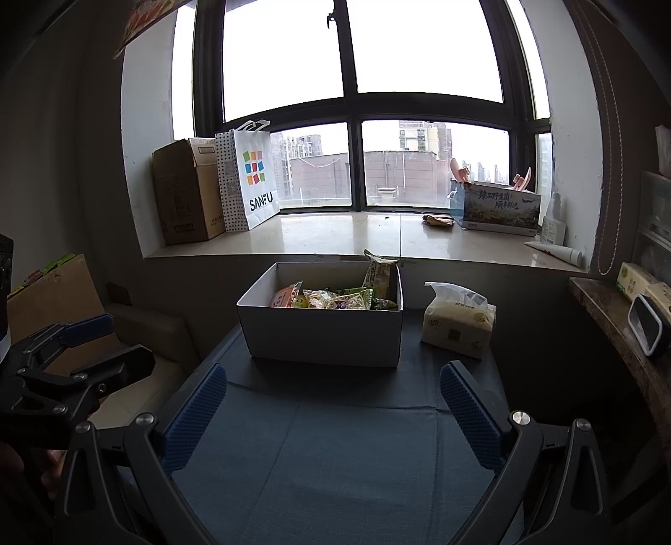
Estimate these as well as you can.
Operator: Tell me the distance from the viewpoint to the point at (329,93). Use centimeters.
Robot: 88.5
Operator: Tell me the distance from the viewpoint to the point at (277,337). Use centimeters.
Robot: 45.1
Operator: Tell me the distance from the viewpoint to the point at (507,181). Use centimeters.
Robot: 86.1
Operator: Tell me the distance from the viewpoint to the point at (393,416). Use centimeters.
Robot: 34.6
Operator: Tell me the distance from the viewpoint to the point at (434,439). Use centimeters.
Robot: 29.6
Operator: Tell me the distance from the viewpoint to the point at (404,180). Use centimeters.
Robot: 100.3
